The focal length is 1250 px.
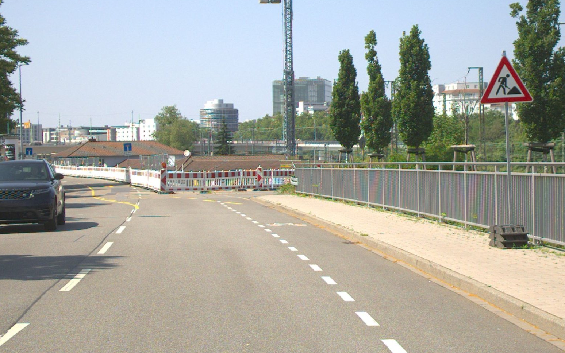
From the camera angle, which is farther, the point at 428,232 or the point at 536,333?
the point at 428,232

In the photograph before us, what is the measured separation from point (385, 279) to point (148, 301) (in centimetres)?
397

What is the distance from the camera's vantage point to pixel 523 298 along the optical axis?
511 inches

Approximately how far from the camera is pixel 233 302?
13494mm

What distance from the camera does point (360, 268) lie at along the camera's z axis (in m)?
17.9

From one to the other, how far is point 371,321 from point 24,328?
10.6ft

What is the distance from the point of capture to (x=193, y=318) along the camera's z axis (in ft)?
40.0

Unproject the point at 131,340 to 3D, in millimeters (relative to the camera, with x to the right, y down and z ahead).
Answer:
(-1273, 1380, 10614)

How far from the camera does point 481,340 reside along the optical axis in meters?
10.8

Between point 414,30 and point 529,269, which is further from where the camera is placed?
point 414,30

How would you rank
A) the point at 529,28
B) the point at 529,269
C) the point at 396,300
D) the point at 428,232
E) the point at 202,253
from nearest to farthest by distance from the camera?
the point at 396,300
the point at 529,269
the point at 202,253
the point at 428,232
the point at 529,28

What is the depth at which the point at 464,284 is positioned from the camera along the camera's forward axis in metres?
15.4

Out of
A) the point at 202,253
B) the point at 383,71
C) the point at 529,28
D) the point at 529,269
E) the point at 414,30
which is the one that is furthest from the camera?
the point at 383,71

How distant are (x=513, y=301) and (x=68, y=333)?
4684 mm

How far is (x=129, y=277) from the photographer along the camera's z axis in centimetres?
1636

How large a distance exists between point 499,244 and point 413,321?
26.8 ft

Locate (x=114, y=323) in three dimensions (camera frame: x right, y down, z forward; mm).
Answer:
(-1593, 1386, 11914)

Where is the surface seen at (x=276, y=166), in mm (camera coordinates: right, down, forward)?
(-300, -497, 64617)

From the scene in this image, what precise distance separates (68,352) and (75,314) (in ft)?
8.03

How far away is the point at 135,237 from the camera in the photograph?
24.7 metres

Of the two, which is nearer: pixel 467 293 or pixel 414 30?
pixel 467 293

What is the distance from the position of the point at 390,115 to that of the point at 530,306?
1333 inches

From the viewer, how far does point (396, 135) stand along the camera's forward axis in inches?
1828
